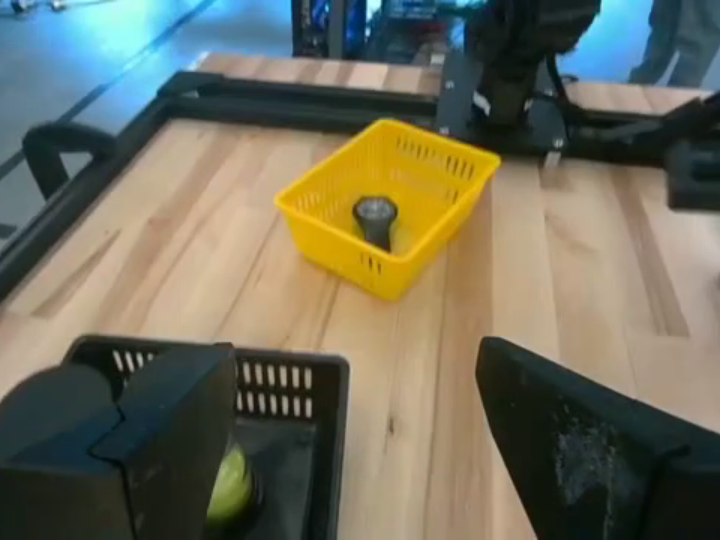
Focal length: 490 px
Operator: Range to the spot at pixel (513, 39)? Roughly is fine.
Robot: 43 cm
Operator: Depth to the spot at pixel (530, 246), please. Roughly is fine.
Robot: 41 cm
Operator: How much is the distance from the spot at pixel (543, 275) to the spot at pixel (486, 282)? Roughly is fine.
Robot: 5 cm
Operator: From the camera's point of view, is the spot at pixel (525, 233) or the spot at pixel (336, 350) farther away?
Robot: the spot at pixel (525, 233)
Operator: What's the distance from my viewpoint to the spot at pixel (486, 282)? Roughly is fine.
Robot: 38 cm
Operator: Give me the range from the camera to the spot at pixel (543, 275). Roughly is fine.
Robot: 39 cm
